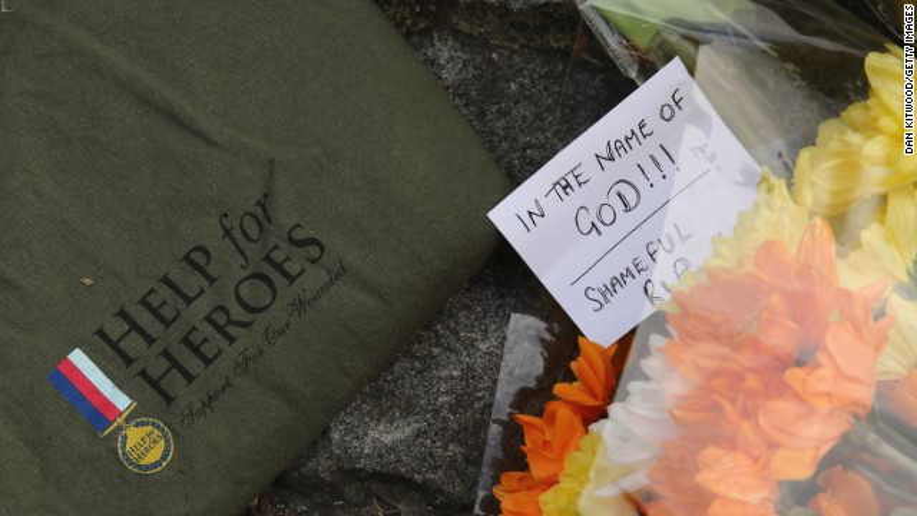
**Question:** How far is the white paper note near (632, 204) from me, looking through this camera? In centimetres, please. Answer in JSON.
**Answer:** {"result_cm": 66.9}

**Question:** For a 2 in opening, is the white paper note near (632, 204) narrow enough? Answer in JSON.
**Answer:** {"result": false}

